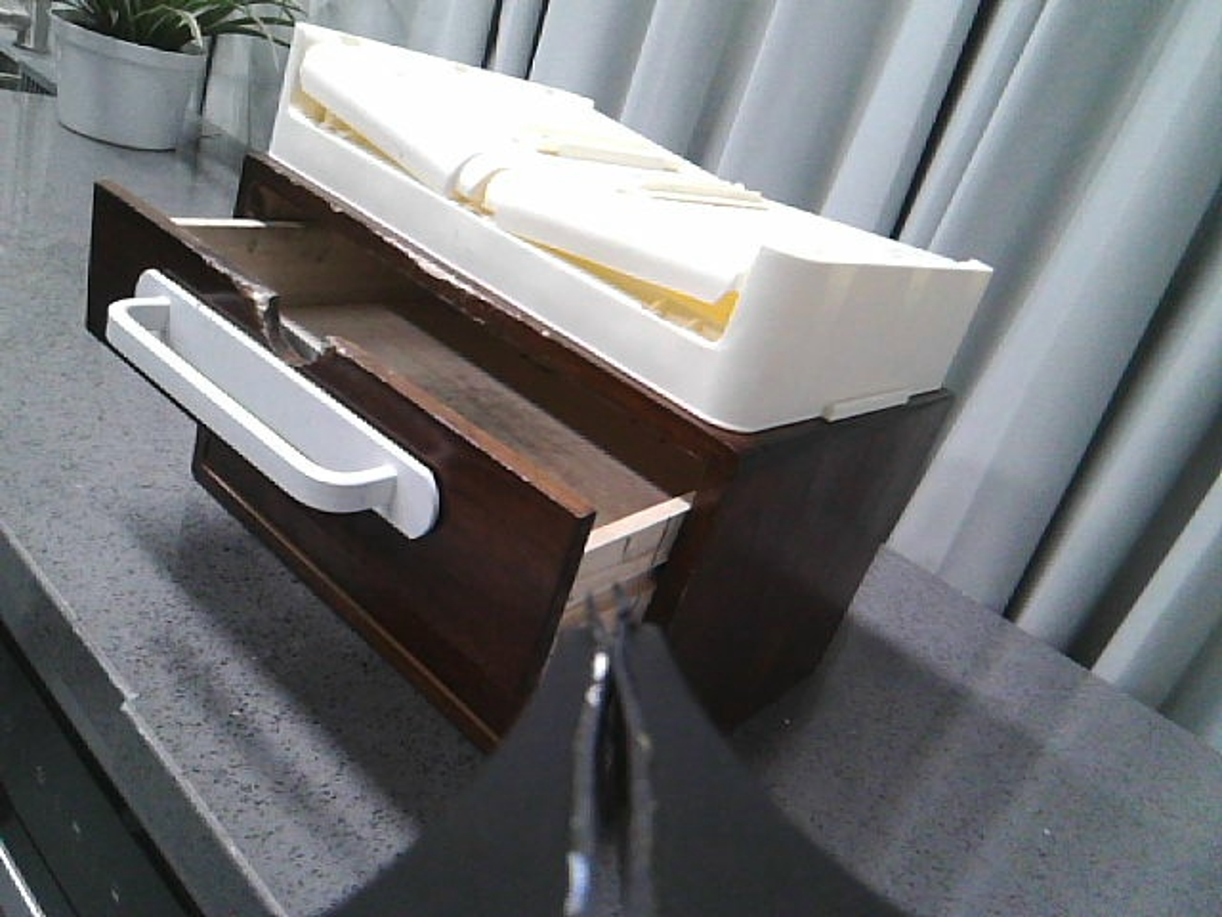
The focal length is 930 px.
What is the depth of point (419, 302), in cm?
56.1
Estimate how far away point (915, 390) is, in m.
0.507
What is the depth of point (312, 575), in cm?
46.9
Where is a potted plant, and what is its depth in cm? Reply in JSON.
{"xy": [128, 56], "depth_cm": 113.5}
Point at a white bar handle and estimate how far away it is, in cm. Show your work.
Pixel: (325, 457)
Endpoints: (243, 454), (300, 375)
Size in the image = sqrt((300 - 243)^2 + (454 - 375)^2) = 97 px
Physical size ≈ 3.9 cm
Distance = focal length * physical size / size in the image = 930 * 3.9 / 97 = 37.4 cm
